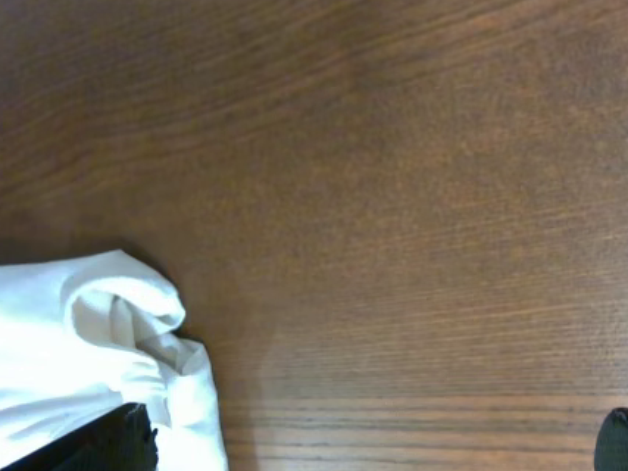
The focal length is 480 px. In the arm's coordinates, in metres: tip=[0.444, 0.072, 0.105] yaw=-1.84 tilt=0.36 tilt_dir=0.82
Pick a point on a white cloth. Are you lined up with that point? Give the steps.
White cloth: at (47, 345)
Spot straight below the gripper: (464, 273)
Error right in the image ≈ -0.212 m
Error up in the image ≈ -0.053 m
Image right, in the arm's axes = (cos(yaw), sin(yaw)) = (cos(-1.84), sin(-1.84)) = (-0.266, -0.964)
Image up, in the arm's axes = (-sin(yaw), cos(yaw)) = (0.964, -0.266)
Move = error right × image right + error up × image up = -0.212 × (-0.266, -0.964) + (-0.053) × (0.964, -0.266) = (0.005, 0.218) m
Target = tip + move = (0.444, 0.072) + (0.005, 0.218) = (0.449, 0.290) m
Length of the move = √(0.005² + 0.218²) = 0.218 m
Lined up (within 0.02 m)? 0.218 ≥ 0.02, so no
